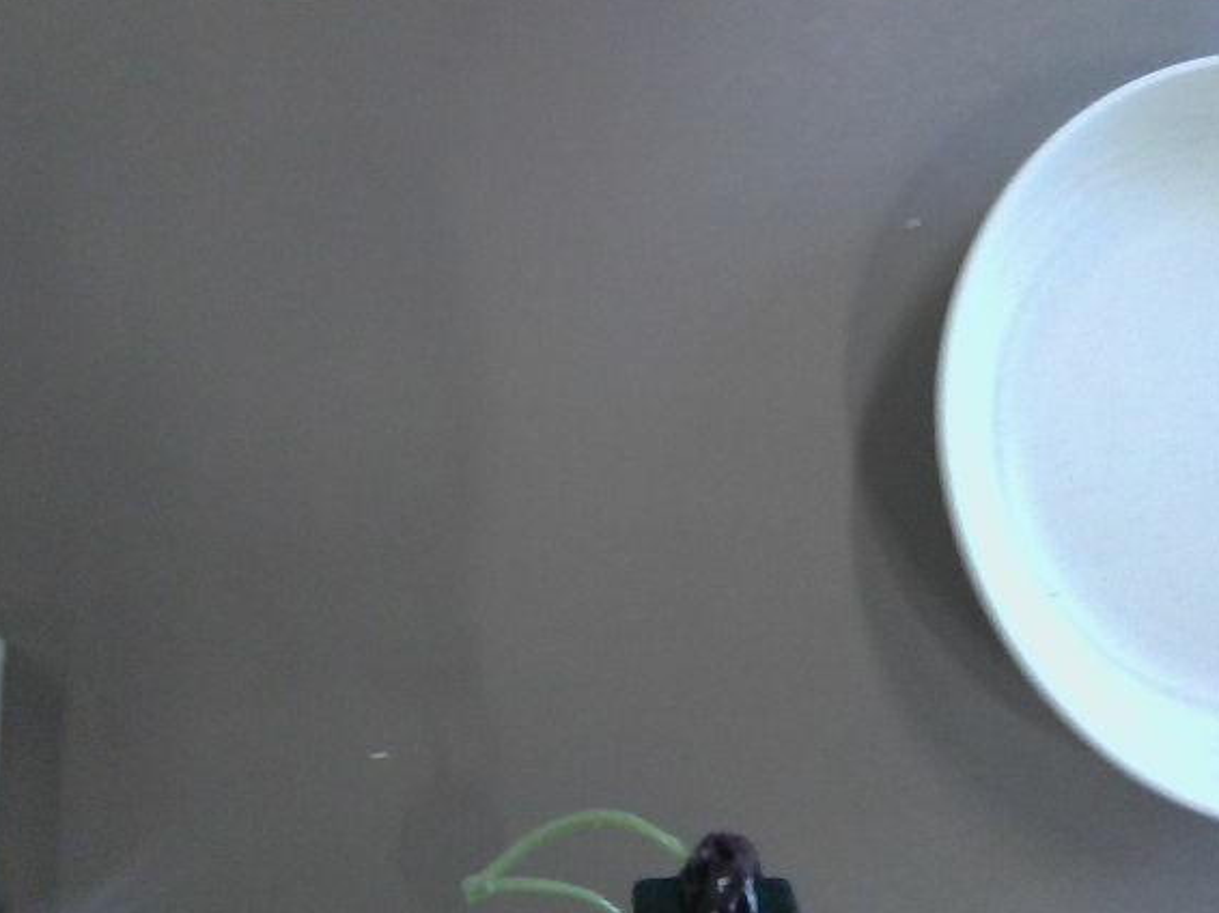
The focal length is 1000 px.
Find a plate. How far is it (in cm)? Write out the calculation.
Location: (1131, 414)
Edge pixels: (1133, 82), (1133, 776)
Span in the image = 776 - 82 = 694 px
Real span ≈ 18.2 cm
Distance = focal length × real span / span in the image = 1000 × 18.2 / 694 = 26.2 cm
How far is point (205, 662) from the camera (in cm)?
25.0
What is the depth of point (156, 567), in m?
0.251
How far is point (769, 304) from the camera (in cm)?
28.3
